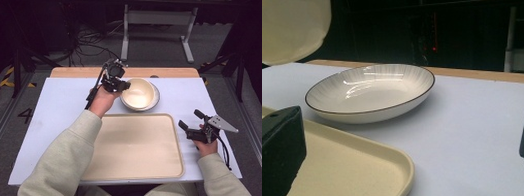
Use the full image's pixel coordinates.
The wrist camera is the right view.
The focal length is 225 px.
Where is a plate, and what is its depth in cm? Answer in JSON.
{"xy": [372, 93], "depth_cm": 35.4}
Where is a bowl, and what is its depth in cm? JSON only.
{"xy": [267, 18], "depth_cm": 18.0}
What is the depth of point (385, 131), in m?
0.26
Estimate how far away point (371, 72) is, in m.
0.40
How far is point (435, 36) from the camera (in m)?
1.85
